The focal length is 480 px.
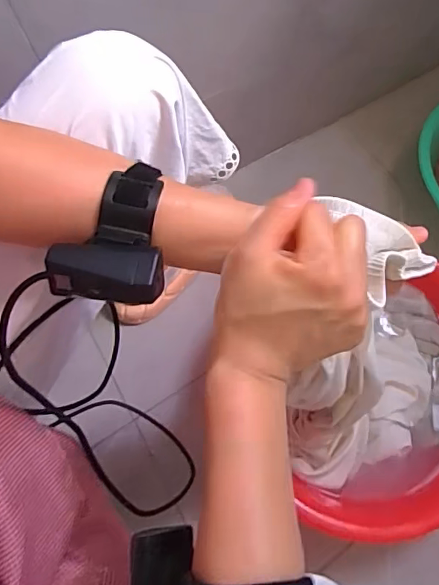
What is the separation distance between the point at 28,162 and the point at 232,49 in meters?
0.42

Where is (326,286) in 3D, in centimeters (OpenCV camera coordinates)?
(6.3, -0.6, 27.5)

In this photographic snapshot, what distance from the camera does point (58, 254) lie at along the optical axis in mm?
318

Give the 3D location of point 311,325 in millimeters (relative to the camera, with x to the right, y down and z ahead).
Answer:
(57, 16, 290)

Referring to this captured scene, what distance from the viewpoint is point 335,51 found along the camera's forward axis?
0.68 metres

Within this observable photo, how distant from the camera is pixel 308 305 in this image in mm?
279

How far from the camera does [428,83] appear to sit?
911mm

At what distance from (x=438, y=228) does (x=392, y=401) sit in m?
0.33

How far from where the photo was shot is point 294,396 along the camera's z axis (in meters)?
0.42

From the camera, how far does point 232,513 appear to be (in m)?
0.28

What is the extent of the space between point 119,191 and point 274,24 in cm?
44.3

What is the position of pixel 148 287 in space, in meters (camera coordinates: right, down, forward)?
(-0.040, -0.008, 0.311)

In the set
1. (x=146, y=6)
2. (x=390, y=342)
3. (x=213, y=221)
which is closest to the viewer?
(x=213, y=221)

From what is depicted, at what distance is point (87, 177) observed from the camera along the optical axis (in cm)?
33.0

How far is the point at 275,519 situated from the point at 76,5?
19.49 inches

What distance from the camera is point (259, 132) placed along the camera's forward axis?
742 mm

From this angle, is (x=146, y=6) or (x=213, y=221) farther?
(x=146, y=6)

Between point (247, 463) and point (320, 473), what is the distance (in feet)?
1.32

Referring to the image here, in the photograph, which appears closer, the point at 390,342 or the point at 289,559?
the point at 289,559

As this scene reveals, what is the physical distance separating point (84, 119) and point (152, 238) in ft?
0.37

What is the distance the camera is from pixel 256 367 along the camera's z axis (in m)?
0.30

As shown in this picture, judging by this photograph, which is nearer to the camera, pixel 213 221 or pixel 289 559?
pixel 289 559

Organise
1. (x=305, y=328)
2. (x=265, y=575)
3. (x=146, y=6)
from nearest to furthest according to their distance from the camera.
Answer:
(x=265, y=575) → (x=305, y=328) → (x=146, y=6)
